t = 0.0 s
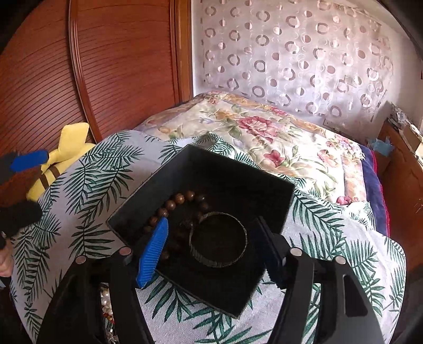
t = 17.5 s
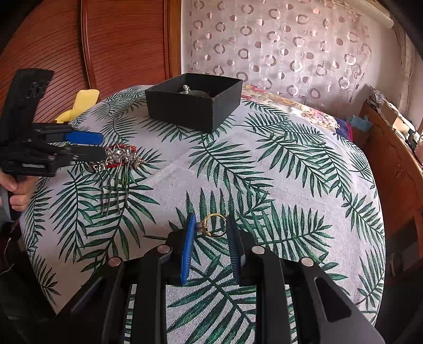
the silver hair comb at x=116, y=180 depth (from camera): 174 millimeters.
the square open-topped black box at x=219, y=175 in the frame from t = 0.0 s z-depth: 182 millimeters.
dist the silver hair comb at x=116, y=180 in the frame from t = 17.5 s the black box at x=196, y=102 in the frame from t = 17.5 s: 145 millimeters.
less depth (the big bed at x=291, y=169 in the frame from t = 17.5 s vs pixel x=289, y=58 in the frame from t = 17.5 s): The big bed at x=291, y=169 in the frame from t = 17.5 s.
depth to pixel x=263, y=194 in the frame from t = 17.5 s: 166 millimeters.
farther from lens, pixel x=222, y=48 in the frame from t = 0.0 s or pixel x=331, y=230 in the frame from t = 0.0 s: Pixel x=222, y=48 in the frame from t = 0.0 s.
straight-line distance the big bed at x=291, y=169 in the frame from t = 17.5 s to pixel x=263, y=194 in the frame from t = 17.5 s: 61 millimeters.
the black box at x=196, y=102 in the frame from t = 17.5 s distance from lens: 205 millimeters.
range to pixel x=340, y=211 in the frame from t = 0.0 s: 179 millimeters.
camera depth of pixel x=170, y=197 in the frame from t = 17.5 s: 162 millimeters.
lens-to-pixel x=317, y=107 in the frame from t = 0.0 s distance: 1410 millimeters.
